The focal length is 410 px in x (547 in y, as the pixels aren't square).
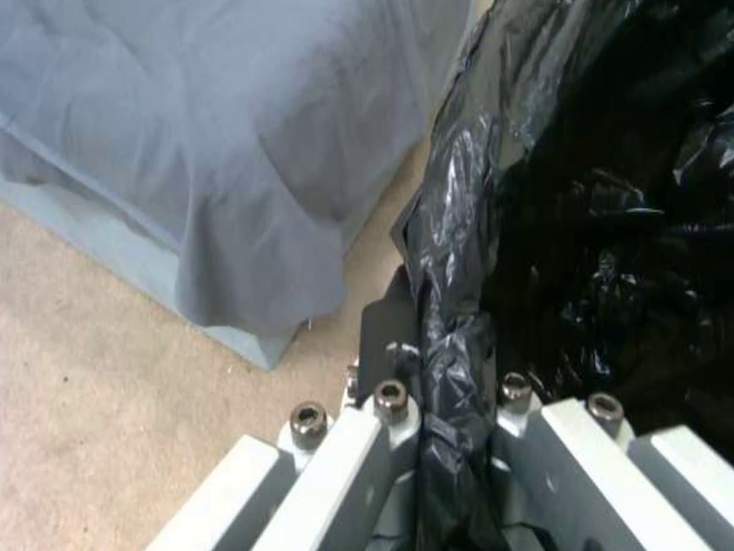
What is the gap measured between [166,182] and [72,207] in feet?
1.138

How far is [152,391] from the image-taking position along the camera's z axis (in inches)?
23.08

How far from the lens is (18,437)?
0.572 meters

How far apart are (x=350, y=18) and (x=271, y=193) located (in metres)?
0.195

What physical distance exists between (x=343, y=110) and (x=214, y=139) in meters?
0.156

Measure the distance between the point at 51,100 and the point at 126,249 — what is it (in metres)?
0.194

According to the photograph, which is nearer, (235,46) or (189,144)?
(189,144)

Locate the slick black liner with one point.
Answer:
(451, 312)

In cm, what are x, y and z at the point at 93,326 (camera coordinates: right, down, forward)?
(-43.6, 6.2, 66.1)

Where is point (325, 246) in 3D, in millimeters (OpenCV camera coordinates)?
(-41, -21, 428)

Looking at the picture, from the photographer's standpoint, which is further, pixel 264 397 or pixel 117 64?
pixel 264 397

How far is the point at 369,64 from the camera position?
493 millimetres

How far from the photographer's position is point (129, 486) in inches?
20.31

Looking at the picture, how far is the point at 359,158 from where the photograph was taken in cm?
51.8

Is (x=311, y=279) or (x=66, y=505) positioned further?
(x=66, y=505)

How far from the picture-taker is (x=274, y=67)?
1.318 ft

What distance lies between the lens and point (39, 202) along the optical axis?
70.7 centimetres

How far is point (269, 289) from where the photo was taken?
0.426 m
